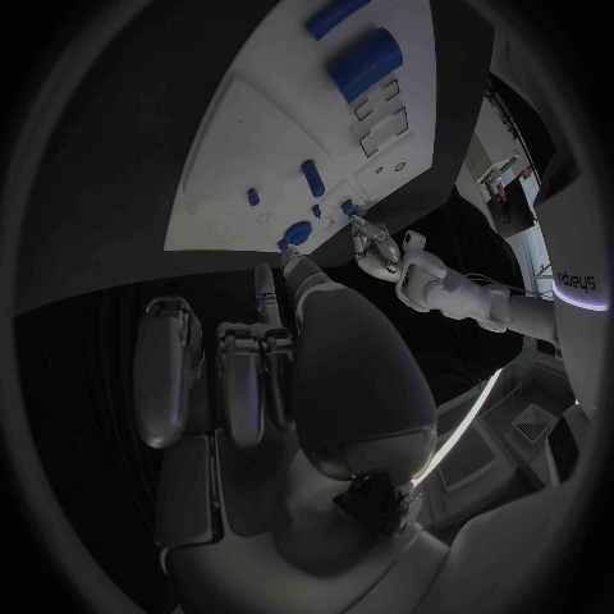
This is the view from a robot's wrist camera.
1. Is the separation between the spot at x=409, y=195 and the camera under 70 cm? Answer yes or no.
Yes
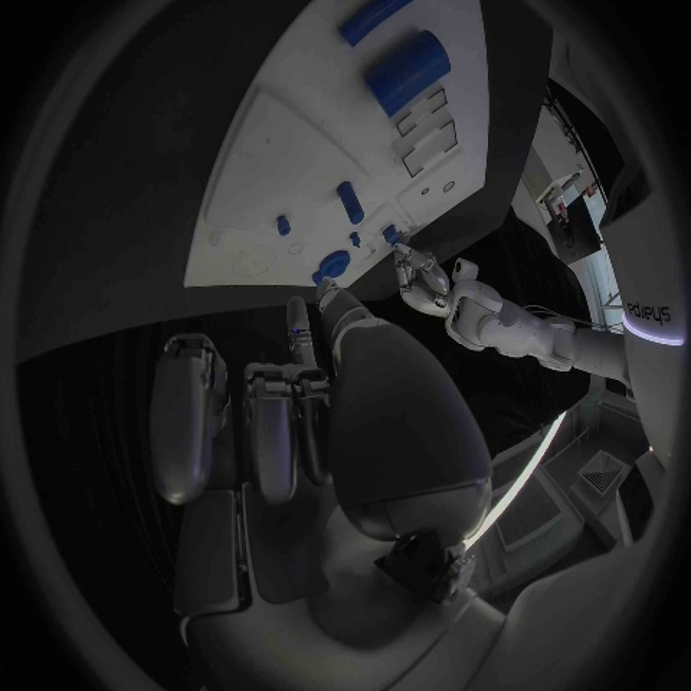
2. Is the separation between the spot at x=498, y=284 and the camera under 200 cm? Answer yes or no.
Yes
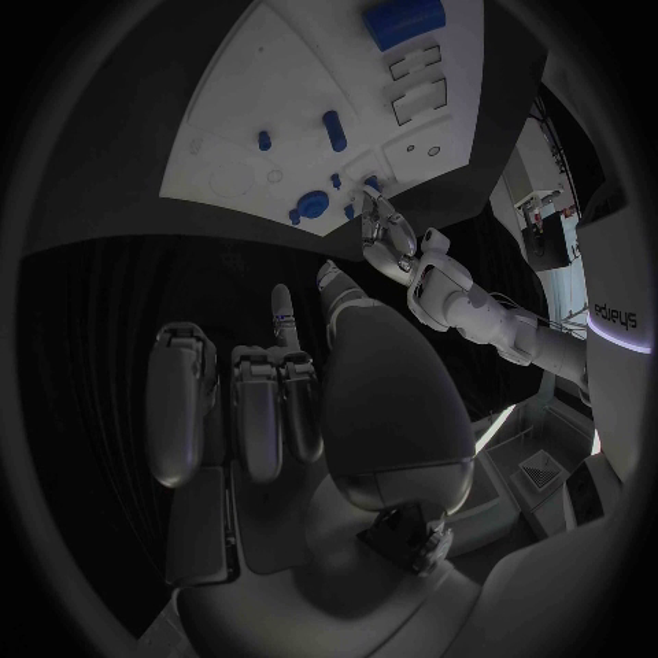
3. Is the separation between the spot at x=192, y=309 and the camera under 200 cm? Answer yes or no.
Yes
